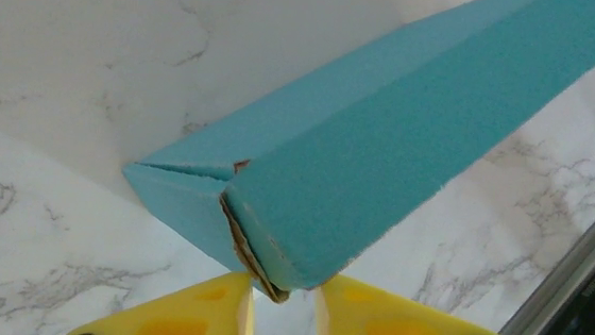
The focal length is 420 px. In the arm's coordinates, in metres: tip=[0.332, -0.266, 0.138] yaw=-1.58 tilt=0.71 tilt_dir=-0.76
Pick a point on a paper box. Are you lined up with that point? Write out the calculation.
Paper box: at (286, 187)
Spot straight below the gripper: (285, 294)
Error right in the image ≈ -0.004 m
Error up in the image ≈ 0.025 m
Image right, in the arm's axes = (cos(yaw), sin(yaw)) = (cos(-1.58), sin(-1.58)) = (-0.009, -1.000)
Image up, in the arm's axes = (-sin(yaw), cos(yaw)) = (1.000, -0.009)
Move = error right × image right + error up × image up = -0.004 × (-0.009, -1.000) + 0.025 × (1.000, -0.009) = (0.025, 0.004) m
New position = tip + move = (0.332, -0.266) + (0.025, 0.004) = (0.357, -0.262) m
Distance to move = √(0.025² + 0.004²) = 0.025 m
Lined up (within 0.02 m)? 0.025 ≥ 0.02, so no
